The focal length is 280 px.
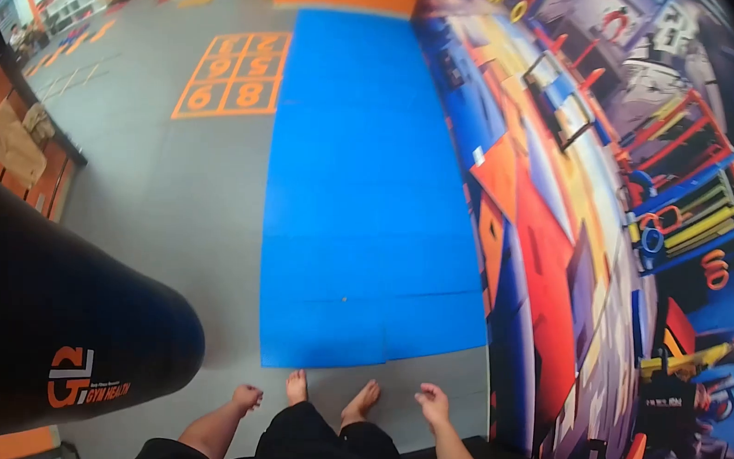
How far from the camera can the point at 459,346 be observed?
142.4 centimetres

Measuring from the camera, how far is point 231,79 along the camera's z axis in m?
1.794

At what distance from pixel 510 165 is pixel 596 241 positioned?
66.1cm

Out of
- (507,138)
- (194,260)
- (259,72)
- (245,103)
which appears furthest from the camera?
(259,72)

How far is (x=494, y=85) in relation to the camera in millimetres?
1401

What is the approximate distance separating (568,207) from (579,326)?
48.4 cm

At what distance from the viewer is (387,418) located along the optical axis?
3.666 feet

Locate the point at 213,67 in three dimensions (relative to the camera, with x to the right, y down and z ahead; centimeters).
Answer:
(-125.2, -137.8, 183.4)

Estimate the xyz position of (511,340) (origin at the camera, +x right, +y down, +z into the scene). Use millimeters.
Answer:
(761, 566, 1263)

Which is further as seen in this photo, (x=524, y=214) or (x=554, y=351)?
(x=524, y=214)

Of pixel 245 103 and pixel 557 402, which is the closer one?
pixel 557 402

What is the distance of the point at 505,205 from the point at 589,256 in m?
0.620

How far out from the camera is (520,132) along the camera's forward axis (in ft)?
4.110

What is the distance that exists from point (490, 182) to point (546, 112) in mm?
588

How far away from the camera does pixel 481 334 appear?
147.3 cm

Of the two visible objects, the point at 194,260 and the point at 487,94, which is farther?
the point at 487,94

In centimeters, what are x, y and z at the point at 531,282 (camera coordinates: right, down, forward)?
(79.6, 24.3, 118.7)

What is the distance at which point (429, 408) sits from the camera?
0.553m

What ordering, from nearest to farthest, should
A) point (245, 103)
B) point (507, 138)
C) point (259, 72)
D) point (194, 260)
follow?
point (194, 260) → point (507, 138) → point (245, 103) → point (259, 72)

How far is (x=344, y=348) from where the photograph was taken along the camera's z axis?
4.300ft

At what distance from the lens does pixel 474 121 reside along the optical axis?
1663mm

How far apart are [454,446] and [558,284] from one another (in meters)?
0.858

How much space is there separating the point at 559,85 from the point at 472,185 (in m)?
0.879
